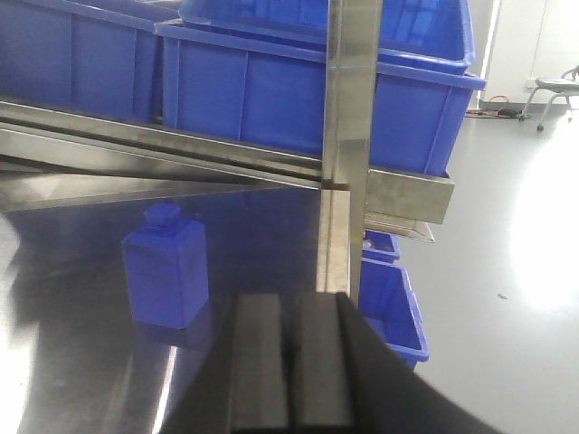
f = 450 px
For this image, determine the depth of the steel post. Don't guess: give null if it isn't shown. 0.589 m
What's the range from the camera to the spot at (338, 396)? 0.081 m
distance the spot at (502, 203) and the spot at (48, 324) 2.604 m
